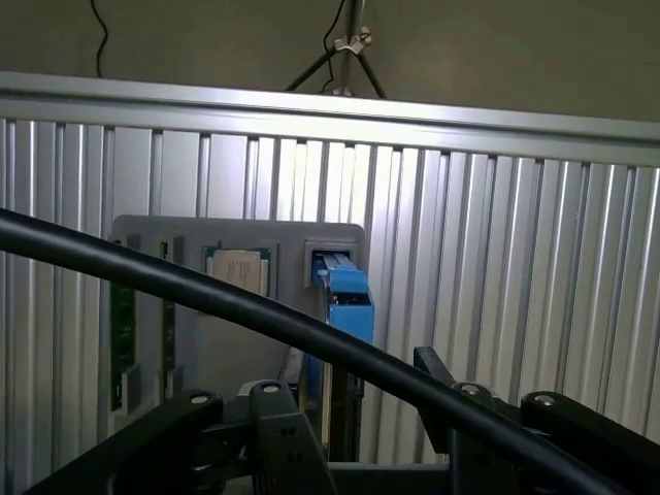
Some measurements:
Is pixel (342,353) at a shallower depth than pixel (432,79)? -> Yes
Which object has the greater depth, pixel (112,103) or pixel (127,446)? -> pixel (112,103)
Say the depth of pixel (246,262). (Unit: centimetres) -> 32.1
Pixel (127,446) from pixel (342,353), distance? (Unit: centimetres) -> 4.7
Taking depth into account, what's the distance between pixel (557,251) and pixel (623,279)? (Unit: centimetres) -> 6.6
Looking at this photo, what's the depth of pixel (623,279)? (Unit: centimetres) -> 35.2
